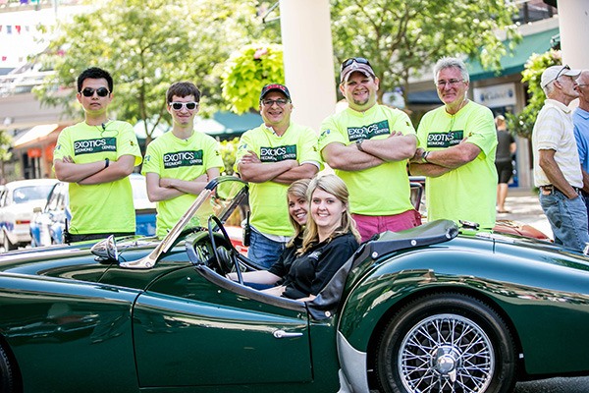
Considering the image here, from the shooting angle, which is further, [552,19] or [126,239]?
[552,19]

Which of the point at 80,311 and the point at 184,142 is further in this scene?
the point at 184,142

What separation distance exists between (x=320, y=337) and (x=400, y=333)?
16.1 inches

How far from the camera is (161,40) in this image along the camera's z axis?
72.7 ft

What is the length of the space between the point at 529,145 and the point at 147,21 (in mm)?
12608

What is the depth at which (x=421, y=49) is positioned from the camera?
20.5m

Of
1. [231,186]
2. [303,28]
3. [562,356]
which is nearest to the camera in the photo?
[562,356]

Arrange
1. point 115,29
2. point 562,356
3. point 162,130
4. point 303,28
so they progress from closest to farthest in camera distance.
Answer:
point 562,356 < point 303,28 < point 115,29 < point 162,130

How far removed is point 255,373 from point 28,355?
3.88 ft

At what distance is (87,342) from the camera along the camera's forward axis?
14.6ft

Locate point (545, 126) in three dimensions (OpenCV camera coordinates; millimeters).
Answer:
(1874, -524, 6387)

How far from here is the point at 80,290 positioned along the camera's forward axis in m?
4.56

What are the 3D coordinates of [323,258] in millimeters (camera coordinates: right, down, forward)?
(165, 356, 4879)

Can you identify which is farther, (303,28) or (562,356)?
(303,28)

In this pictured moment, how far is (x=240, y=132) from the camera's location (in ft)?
92.4

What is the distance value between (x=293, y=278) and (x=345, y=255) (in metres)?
0.38

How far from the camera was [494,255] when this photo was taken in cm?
450

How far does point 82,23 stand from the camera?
21688mm

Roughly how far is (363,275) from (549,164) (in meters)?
2.46

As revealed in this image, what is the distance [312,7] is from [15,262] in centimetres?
539

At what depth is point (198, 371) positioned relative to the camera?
14.5 ft

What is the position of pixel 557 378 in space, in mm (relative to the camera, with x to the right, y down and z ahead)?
(1664, 1154, 5418)

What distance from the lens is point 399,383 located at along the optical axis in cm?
440
